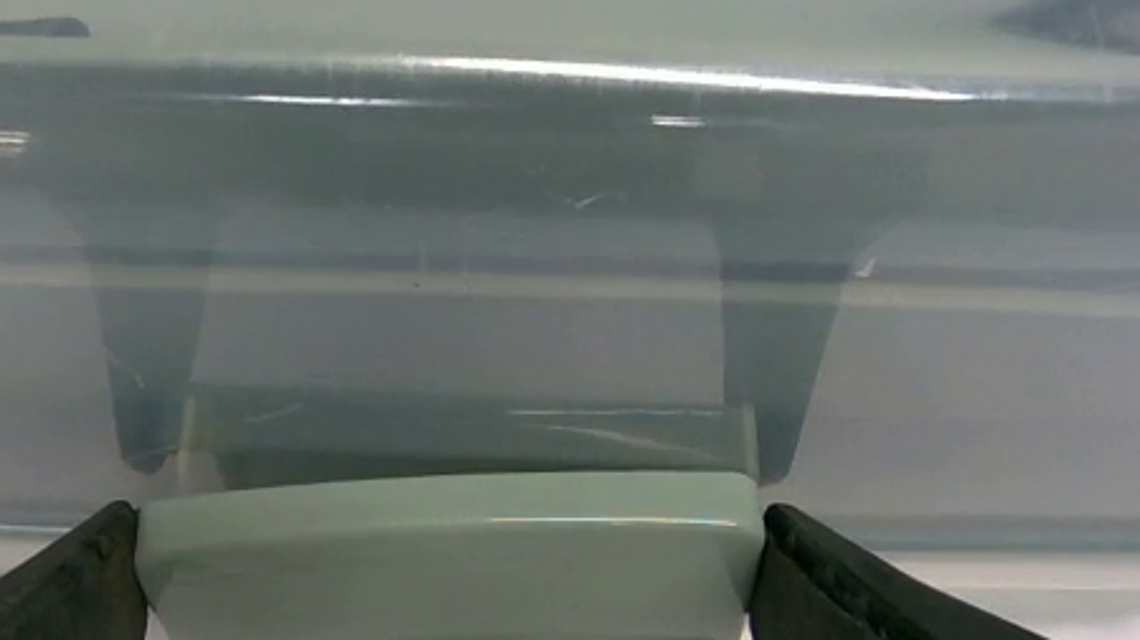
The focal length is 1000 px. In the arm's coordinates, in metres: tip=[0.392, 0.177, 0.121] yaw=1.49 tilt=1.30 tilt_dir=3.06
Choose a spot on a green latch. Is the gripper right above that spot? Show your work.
Green latch: at (453, 577)
Going straight down, the gripper lands at: (440, 526)
Offset right in the image ≈ 0.002 m
Offset up in the image ≈ -0.012 m
Image right, in the arm's axes = (cos(yaw), sin(yaw)) = (cos(1.49), sin(1.49)) = (0.081, 0.997)
Image up, in the arm's axes = (-sin(yaw), cos(yaw)) = (-0.997, 0.081)
Move = offset right × image right + offset up × image up = 0.002 × (0.081, 0.997) + (-0.012) × (-0.997, 0.081) = (0.012, 0.001) m
Target = tip + move = (0.392, 0.177) + (0.012, 0.001) = (0.404, 0.178) m
Length of the move = √(0.012² + 0.001²) = 0.012 m
Lined up (within 0.02 m)? 0.012 < 0.02, so yes
